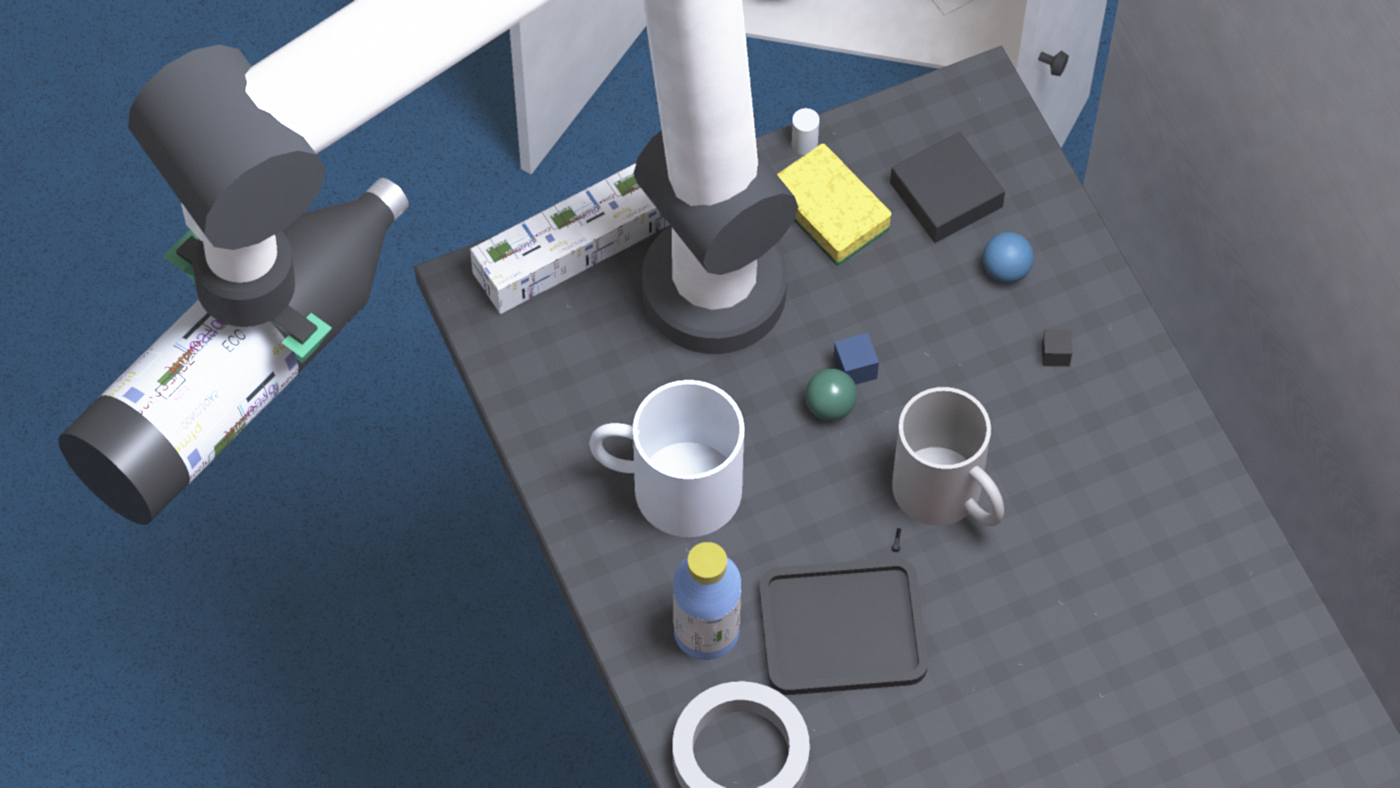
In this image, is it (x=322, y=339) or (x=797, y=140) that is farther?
(x=797, y=140)

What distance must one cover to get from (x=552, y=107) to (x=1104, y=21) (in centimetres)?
68.0

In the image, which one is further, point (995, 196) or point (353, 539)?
point (353, 539)

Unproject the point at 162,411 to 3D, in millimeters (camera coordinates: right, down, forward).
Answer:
(-375, 12, 2422)

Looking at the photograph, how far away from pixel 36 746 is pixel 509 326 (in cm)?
105.9

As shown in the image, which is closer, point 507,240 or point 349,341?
point 507,240

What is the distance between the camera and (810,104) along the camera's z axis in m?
4.083

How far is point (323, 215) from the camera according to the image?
8.257 feet

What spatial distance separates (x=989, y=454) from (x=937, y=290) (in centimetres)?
15.9

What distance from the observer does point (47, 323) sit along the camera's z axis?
12.929 ft

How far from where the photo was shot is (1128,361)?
2.887m

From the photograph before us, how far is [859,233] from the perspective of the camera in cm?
291.2

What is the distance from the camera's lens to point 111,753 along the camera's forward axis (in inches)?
145.44

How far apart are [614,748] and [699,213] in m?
1.108

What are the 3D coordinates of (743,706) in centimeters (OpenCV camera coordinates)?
(3.4, 24.6, 272.9)

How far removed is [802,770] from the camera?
8.822 ft

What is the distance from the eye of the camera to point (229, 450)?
3865 mm
